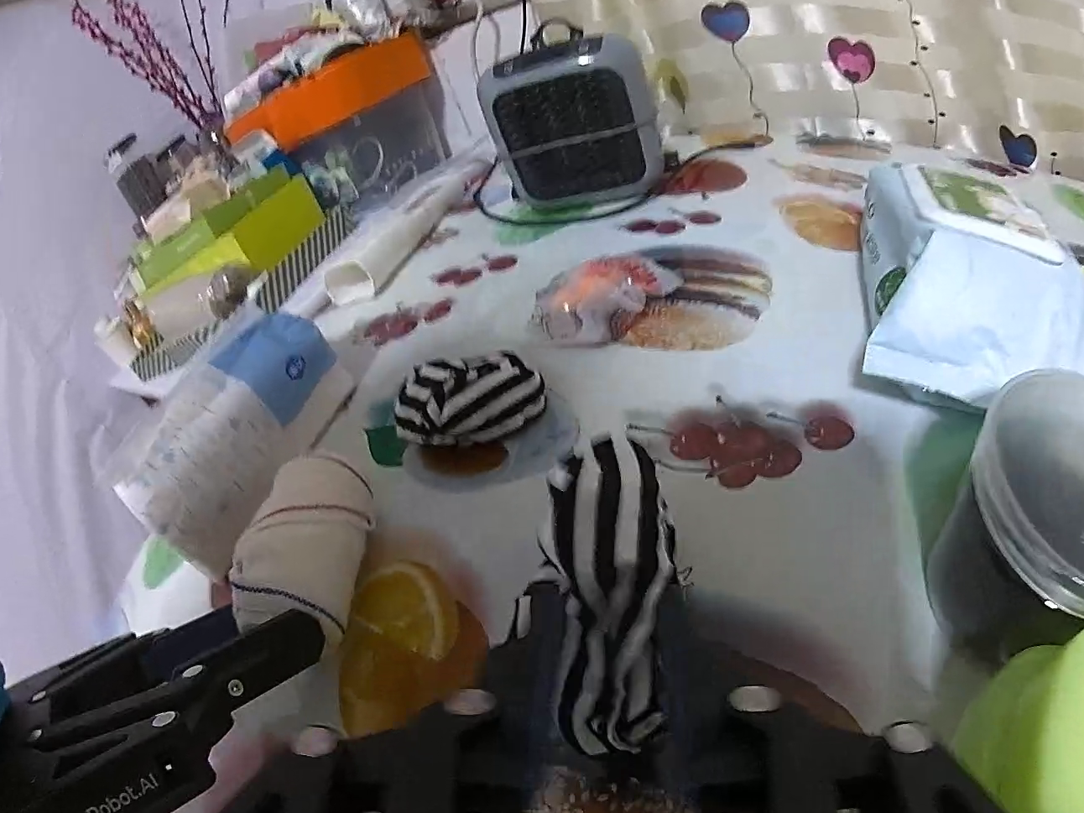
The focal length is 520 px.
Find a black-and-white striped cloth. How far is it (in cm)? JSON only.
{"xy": [450, 403], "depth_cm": 20.2}
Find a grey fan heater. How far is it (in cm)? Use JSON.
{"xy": [572, 119], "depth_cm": 29.6}
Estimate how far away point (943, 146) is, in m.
0.37
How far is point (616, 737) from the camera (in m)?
0.12
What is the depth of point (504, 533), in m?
0.19
